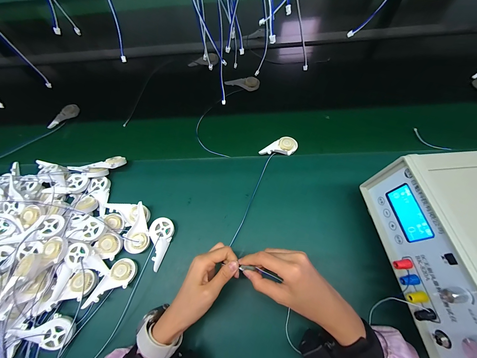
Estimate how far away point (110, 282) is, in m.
0.359
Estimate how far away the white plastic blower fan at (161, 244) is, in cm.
39.1
